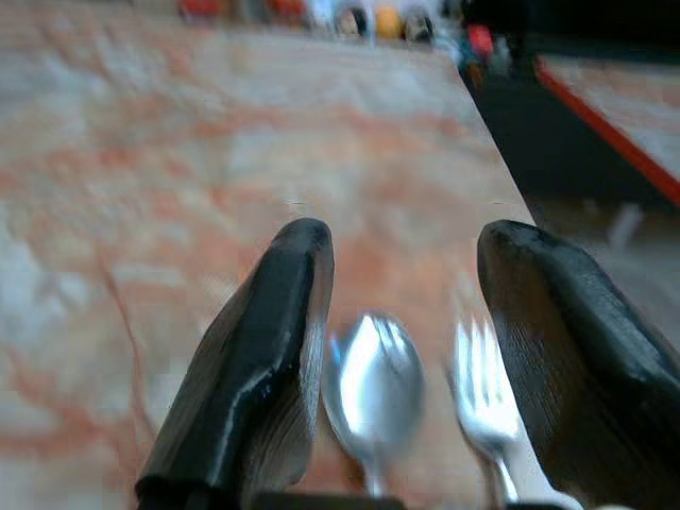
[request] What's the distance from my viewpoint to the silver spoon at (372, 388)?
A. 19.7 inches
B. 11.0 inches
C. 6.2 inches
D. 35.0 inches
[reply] C.
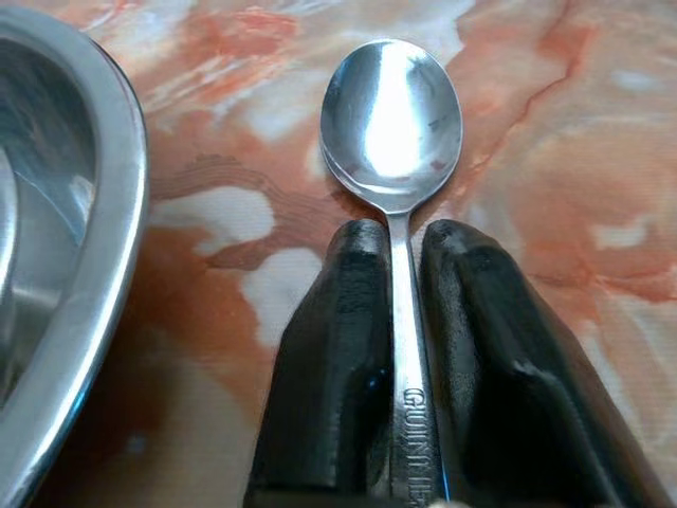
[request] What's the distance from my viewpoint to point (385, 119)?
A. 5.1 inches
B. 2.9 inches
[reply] A.
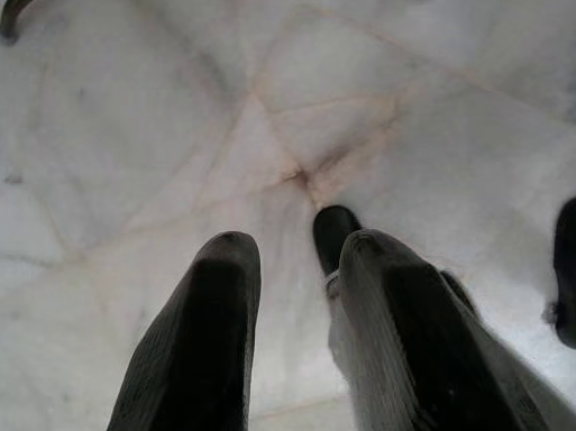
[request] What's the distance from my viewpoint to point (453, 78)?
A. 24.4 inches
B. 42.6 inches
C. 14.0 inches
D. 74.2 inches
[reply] A.
